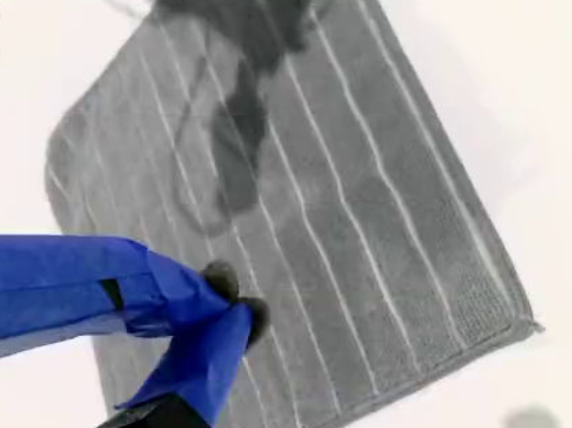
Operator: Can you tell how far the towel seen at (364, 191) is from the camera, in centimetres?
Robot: 29.3 centimetres
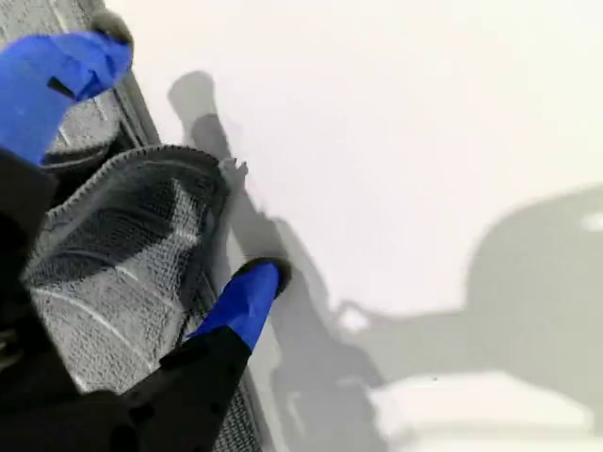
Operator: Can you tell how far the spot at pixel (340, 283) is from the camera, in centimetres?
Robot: 13.5 centimetres
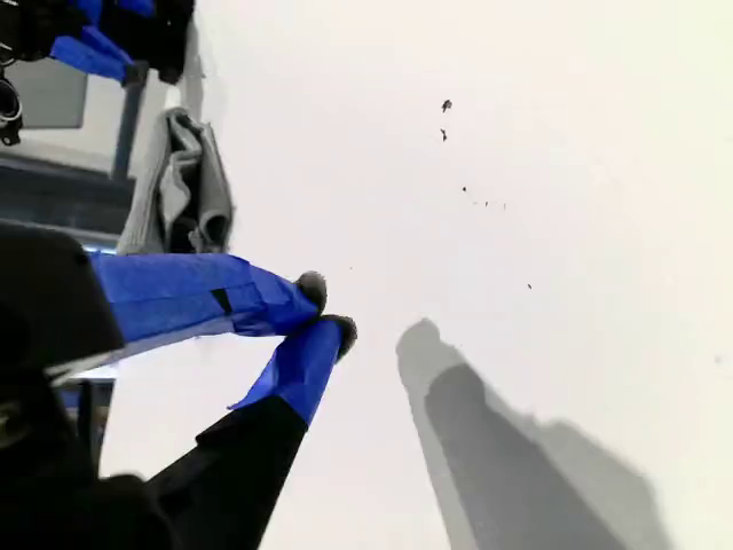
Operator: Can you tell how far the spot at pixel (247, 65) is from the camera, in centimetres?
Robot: 29.8 centimetres
